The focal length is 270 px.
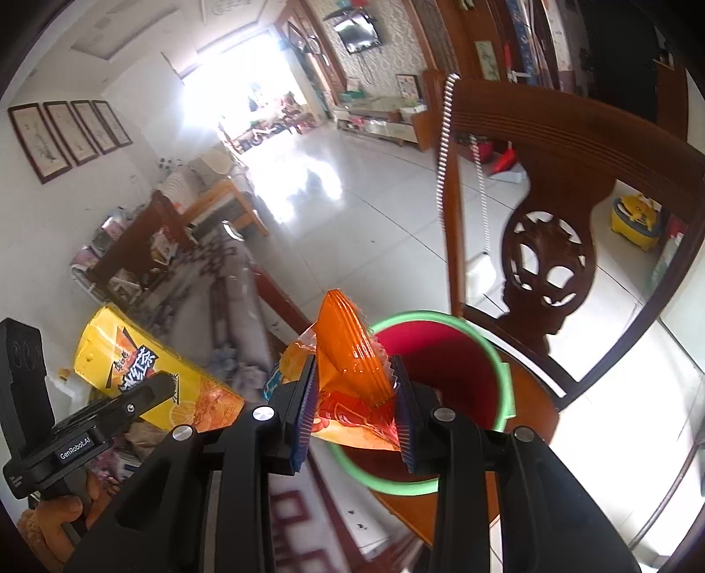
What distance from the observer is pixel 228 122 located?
385.6 cm

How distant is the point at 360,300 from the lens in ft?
4.402

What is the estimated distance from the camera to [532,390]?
0.470 meters

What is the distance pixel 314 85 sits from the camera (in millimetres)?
3658

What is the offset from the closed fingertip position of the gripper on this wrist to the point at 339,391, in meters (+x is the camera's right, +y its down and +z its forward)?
(-0.006, 0.002, -0.024)

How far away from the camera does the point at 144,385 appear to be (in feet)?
0.443

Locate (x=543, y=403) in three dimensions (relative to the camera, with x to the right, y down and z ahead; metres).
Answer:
(0.406, 0.227, 0.440)

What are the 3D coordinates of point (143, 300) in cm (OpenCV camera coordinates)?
(-64.7, 0.9, 65.7)

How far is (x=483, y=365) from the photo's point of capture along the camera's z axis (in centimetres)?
33.8

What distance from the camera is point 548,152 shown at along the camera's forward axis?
22.4 cm

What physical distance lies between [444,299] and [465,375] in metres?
0.799

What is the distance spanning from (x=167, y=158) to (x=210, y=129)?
2.308ft

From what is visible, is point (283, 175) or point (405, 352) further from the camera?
point (283, 175)

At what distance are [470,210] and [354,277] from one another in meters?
0.817

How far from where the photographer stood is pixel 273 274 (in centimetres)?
175.4

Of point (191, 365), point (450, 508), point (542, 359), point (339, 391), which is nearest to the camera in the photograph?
point (450, 508)

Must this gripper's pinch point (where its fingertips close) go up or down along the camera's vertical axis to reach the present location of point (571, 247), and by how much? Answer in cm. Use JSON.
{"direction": "up", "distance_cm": 10.2}

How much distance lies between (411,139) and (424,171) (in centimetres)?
51.3

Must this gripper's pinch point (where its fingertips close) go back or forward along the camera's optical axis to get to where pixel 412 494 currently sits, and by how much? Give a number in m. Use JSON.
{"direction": "forward", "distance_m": 0.106}

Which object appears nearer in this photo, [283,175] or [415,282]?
[415,282]

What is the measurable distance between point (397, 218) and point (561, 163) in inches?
57.72

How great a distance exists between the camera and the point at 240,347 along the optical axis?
36.7 cm

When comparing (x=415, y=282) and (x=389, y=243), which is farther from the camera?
(x=389, y=243)

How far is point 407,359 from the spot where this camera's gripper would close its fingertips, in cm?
34.0

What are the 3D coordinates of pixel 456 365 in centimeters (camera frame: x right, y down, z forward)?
(17.3, 11.3, 41.9)

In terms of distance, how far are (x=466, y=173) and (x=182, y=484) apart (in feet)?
6.859

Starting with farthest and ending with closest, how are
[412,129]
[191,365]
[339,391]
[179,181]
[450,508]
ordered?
1. [179,181]
2. [412,129]
3. [191,365]
4. [339,391]
5. [450,508]
